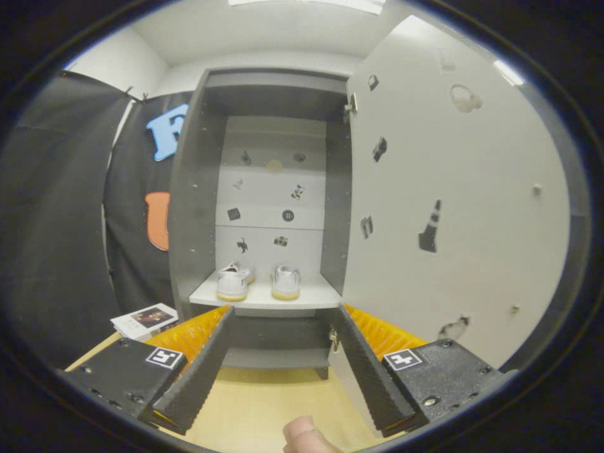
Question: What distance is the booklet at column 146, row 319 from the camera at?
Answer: 482 mm from the camera.

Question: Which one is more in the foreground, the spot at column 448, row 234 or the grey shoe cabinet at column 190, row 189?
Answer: Pretty sure it's the spot at column 448, row 234.

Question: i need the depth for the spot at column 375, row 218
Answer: Looks like 317 mm.

